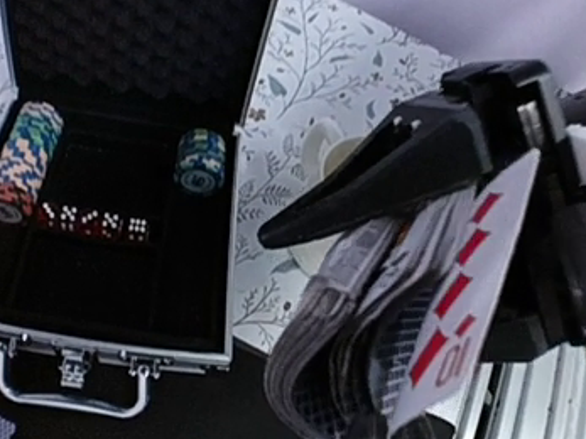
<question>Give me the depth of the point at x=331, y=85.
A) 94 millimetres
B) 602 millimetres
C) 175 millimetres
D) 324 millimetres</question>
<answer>B</answer>
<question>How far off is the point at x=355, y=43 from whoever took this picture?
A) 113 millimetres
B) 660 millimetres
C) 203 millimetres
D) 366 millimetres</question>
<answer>B</answer>
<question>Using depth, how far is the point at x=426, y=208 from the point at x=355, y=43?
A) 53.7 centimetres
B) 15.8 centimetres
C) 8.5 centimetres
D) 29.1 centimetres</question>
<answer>A</answer>
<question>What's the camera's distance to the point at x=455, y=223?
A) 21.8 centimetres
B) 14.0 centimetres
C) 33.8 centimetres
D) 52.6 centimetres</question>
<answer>B</answer>
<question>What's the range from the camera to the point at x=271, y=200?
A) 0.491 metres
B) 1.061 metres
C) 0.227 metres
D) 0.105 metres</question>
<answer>A</answer>
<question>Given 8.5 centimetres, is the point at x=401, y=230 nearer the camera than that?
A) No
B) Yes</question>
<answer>A</answer>
